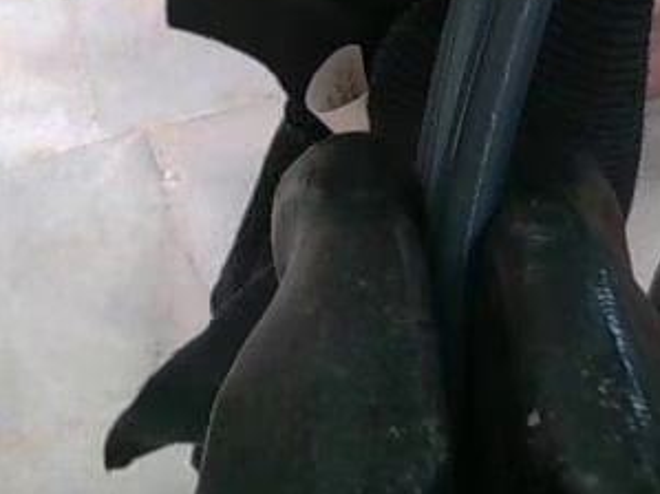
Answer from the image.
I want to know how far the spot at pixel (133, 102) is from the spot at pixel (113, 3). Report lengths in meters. Going straight from the spot at pixel (133, 102) to the spot at pixel (113, 3) covers 0.122 m.
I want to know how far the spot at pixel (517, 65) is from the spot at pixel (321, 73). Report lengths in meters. Going straight from the spot at pixel (517, 65) to the spot at pixel (321, 73) covers 0.081 m.
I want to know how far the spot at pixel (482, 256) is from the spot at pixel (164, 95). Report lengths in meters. Going straight from the spot at pixel (482, 256) to the spot at pixel (164, 95) covers 0.838 m.
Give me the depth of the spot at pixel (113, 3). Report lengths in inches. Along the camera's viewing axis, the spot at pixel (113, 3) is 35.7 in out.
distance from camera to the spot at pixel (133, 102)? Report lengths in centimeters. The range from the camera to the spot at pixel (133, 102) is 86.9 cm.
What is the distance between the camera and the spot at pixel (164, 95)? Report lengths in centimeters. The z-distance from the camera to the spot at pixel (164, 95) is 87.9 cm.
